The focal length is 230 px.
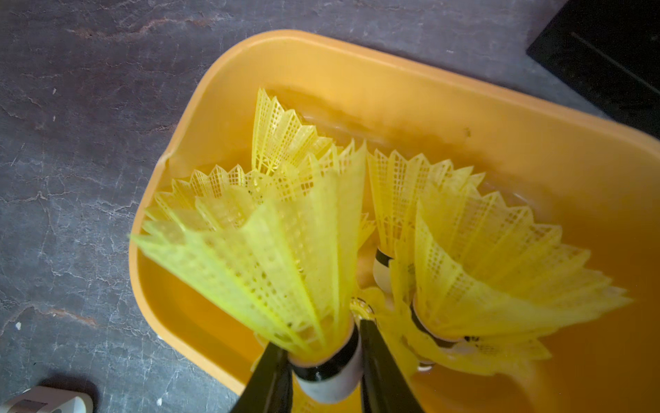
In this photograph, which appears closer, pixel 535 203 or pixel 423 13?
pixel 535 203

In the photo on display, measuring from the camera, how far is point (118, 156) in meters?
0.212

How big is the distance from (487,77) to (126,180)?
0.311 metres

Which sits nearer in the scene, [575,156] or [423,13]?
[575,156]

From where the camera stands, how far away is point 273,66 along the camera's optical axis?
0.454 feet

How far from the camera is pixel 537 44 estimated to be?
0.162 m

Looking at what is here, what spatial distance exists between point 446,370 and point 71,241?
0.318 metres

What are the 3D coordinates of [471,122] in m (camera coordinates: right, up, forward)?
(0.074, 0.041, 0.124)

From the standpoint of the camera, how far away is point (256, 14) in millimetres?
212

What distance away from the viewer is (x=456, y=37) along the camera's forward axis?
18.2 centimetres

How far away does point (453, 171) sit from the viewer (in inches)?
4.41

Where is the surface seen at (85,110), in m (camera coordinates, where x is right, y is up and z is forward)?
(-0.242, 0.088, 0.225)

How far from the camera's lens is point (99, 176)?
0.212m

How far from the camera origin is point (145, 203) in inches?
4.91

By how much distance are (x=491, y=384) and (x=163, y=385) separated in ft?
0.752

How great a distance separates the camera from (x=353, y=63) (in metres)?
0.122

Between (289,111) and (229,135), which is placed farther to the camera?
(229,135)

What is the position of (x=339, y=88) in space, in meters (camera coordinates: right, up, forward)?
(0.005, 0.068, 0.143)

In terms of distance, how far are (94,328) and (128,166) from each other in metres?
0.130

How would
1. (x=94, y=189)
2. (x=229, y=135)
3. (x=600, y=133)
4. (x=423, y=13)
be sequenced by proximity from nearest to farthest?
1. (x=600, y=133)
2. (x=229, y=135)
3. (x=423, y=13)
4. (x=94, y=189)

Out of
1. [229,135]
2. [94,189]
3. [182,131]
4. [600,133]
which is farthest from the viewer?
[94,189]

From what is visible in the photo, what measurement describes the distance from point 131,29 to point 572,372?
0.426 m

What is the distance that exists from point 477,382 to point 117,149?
33.2cm
